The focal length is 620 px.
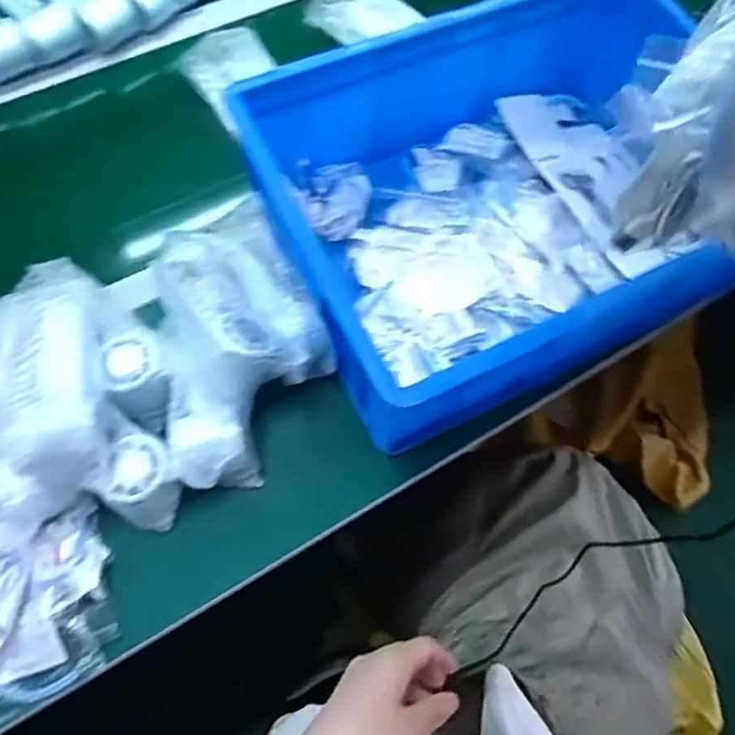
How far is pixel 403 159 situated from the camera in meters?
0.71

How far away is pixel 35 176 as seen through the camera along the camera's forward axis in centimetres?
104.8

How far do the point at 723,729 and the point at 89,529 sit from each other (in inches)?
45.13

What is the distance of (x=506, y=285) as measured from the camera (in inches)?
24.28

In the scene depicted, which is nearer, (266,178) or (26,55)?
(266,178)

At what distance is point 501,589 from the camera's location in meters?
0.91

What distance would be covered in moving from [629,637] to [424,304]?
64.4cm

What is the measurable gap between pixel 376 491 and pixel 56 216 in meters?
0.83

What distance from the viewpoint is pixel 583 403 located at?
4.263 ft

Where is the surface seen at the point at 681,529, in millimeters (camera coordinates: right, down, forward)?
(615, 317, 1210)

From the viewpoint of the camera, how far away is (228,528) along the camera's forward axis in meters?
0.58

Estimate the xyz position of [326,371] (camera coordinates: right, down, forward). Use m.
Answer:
(-0.039, 0.003, 0.604)

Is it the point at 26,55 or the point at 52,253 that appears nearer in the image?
the point at 26,55

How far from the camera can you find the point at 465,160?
699 millimetres

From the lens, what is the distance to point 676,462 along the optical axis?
49.45 inches

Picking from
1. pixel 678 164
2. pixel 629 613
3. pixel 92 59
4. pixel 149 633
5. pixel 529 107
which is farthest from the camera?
pixel 629 613

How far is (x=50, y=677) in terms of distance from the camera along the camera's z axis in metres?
0.51

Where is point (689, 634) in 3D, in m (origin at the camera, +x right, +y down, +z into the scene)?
(0.626, 0.518, 1.205)

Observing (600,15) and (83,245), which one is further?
(83,245)

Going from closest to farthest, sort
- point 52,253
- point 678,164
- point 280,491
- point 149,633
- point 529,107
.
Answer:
1. point 678,164
2. point 149,633
3. point 280,491
4. point 529,107
5. point 52,253

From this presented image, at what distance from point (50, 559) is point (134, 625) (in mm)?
92

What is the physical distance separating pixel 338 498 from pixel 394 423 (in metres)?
0.10

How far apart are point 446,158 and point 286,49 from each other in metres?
0.35
